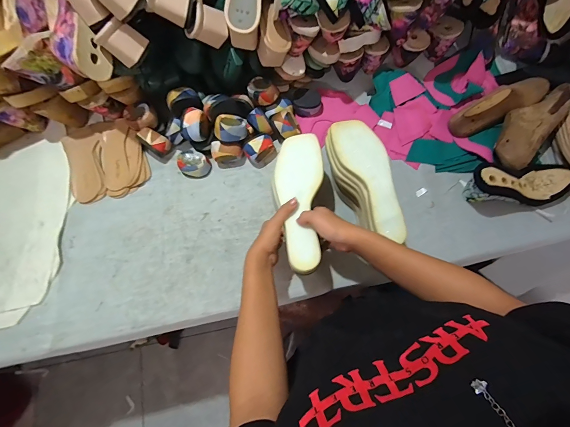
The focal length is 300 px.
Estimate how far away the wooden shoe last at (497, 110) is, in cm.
64.6
